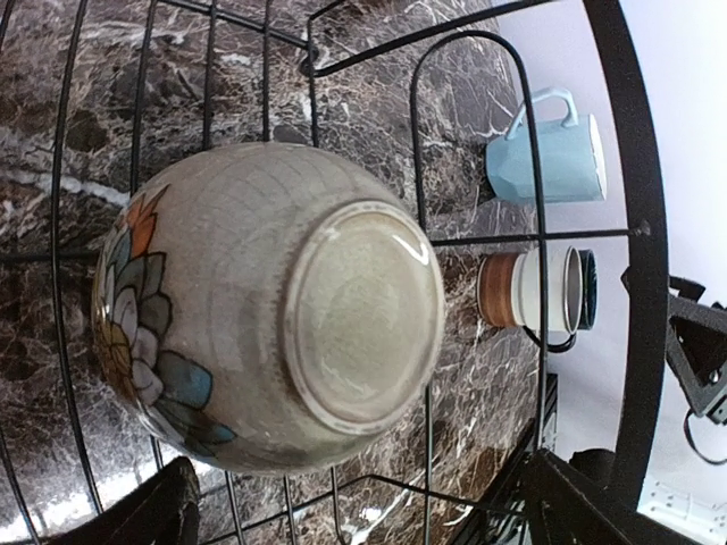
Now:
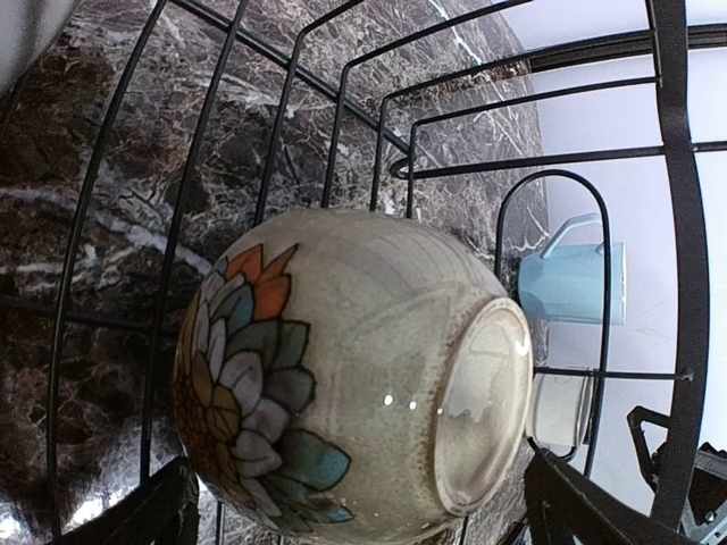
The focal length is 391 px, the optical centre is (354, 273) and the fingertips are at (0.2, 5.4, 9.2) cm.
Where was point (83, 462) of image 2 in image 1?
[35, 395]
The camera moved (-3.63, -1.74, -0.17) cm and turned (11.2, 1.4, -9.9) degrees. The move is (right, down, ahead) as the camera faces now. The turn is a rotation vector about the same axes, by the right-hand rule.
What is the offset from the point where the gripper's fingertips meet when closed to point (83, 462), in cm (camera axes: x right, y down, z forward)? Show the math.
Same point in image 1: (35, 395)
Lens distortion: too large to triangulate
Depth by eye ~ 8.9 cm
Right of the camera ~ -8.2 cm
Down from the camera ~ 5.7 cm
From the fingertips = (right, down, depth) - fingertips = (-8.2, 5.7, 8.9) - (0.2, 5.4, 9.2) = (-8.4, 0.3, -0.3) cm
If I closed now, would that point be between the fingertips? no
